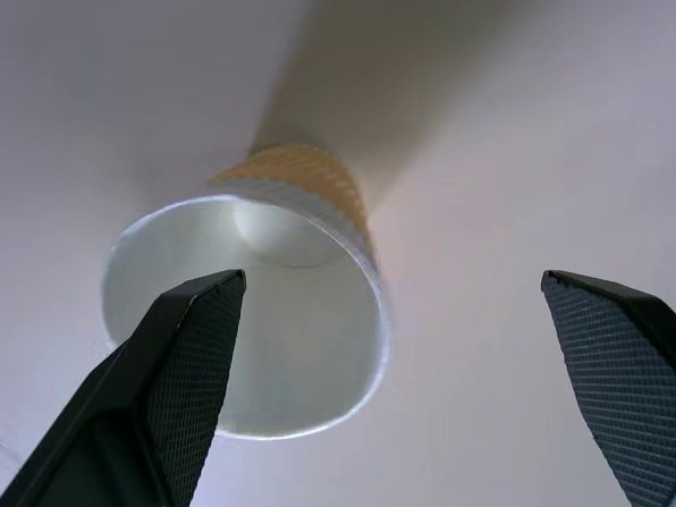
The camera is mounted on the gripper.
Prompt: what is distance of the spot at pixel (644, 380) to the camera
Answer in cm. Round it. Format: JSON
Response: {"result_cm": 7}

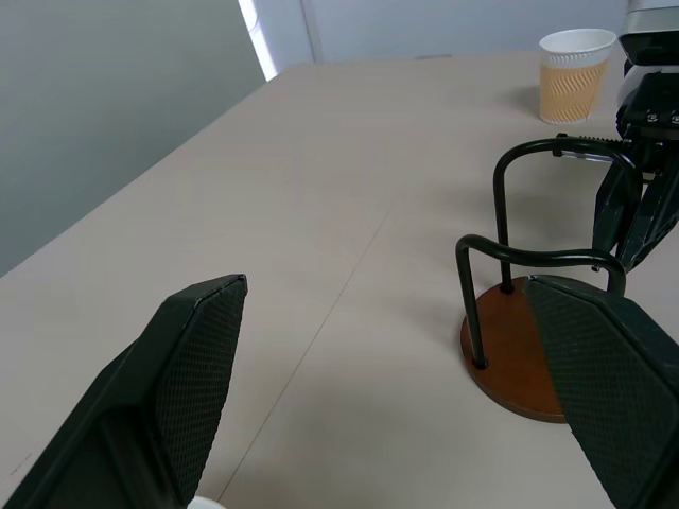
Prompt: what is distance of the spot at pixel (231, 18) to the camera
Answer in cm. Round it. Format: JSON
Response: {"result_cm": 86}

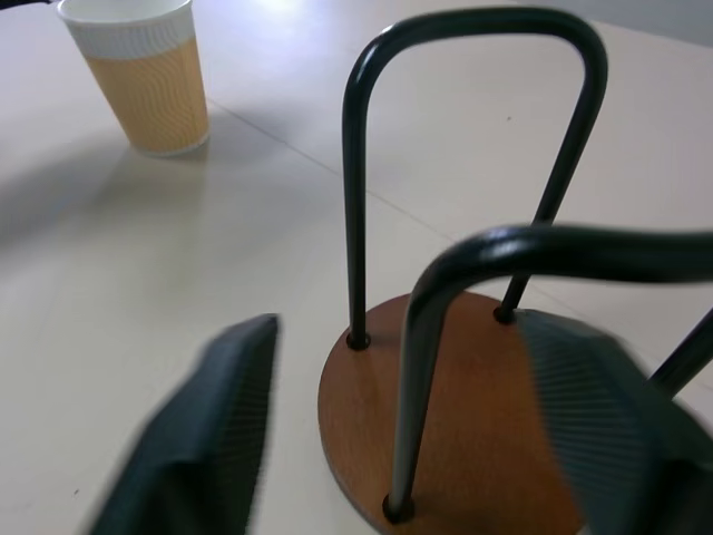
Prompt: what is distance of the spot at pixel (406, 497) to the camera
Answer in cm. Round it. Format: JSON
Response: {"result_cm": 12}

